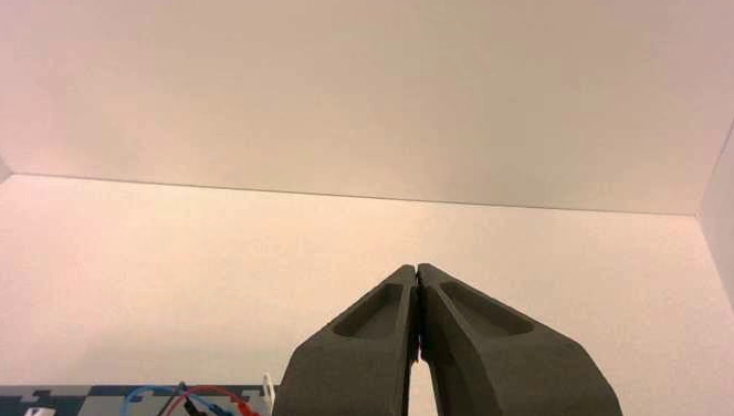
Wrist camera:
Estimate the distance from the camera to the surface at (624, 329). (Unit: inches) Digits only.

19.8

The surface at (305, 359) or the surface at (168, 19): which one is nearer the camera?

surface at (305, 359)

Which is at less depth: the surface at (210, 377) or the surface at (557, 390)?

surface at (557, 390)

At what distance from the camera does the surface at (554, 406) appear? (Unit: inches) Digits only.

2.7

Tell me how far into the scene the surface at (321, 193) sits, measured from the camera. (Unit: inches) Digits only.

28.6

